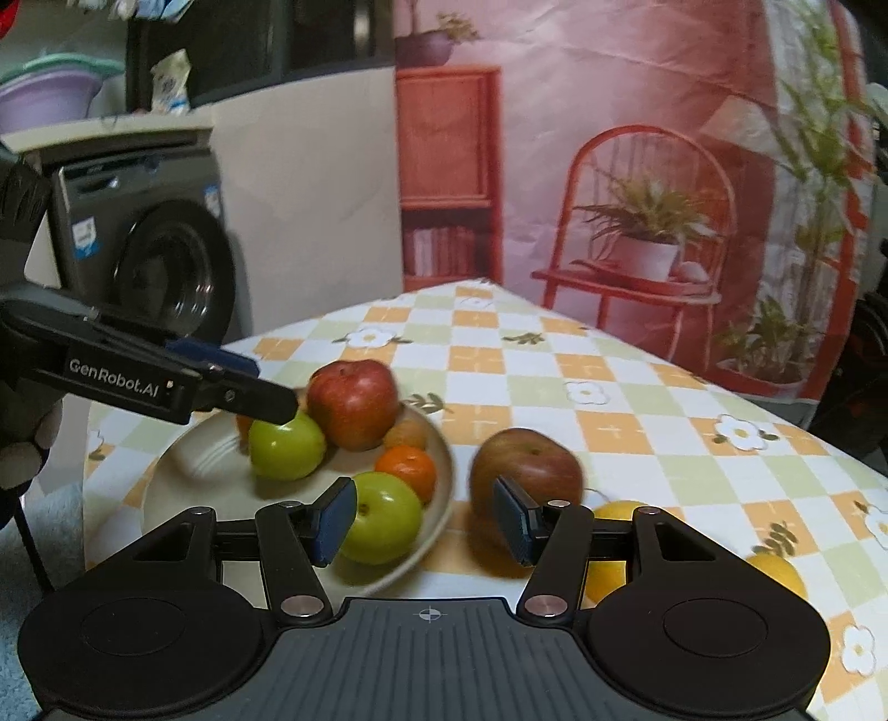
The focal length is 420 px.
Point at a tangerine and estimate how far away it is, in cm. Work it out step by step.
Location: (411, 464)
Opposite edges: (385, 450), (435, 485)
Span in pixels = sqrt((435 - 385)**2 + (485 - 450)**2) = 61 px
True span ~ 3.4 cm
Depth = focal length * true span / span in pixels = 420 * 3.4 / 61 = 23.4 cm
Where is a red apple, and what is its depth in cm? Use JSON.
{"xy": [525, 456], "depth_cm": 19.5}
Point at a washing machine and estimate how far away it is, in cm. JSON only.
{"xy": [140, 241], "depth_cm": 76.9}
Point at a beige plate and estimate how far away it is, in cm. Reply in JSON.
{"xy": [205, 469], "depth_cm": 25.5}
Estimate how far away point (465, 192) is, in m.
0.747
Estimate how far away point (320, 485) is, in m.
0.251
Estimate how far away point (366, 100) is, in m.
0.920
